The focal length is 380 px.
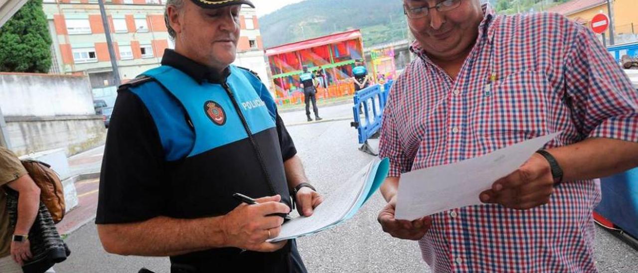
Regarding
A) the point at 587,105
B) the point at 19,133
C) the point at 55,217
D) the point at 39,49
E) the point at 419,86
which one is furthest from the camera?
the point at 39,49

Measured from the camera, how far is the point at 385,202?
4531 mm

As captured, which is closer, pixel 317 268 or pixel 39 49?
pixel 317 268

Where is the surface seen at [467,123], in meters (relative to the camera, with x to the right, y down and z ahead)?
(0.46, -0.04, 1.17)

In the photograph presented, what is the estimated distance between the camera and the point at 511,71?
3.76 ft

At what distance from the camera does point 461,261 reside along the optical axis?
1222 mm

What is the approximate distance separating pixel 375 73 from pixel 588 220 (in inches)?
797

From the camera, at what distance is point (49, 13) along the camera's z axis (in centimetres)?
3434

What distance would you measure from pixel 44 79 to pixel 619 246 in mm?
15655

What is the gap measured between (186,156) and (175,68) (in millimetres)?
370

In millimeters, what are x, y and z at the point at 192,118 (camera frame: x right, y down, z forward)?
(-429, -60, 1296)

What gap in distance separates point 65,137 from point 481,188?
15.8 meters

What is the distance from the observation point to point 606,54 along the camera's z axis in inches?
42.1

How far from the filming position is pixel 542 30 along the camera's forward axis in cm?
115

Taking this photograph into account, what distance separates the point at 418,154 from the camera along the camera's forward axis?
1.30 metres

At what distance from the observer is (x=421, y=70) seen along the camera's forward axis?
142 centimetres

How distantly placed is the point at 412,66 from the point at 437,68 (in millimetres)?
184

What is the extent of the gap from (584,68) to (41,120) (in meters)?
15.3

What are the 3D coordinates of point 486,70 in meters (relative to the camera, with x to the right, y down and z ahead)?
(0.53, -0.21, 1.20)

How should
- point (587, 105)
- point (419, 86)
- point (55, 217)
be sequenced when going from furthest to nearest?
point (55, 217) > point (419, 86) > point (587, 105)

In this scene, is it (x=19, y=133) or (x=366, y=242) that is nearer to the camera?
(x=366, y=242)

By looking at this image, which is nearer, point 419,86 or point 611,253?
point 419,86

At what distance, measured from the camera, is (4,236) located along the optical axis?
2330 mm
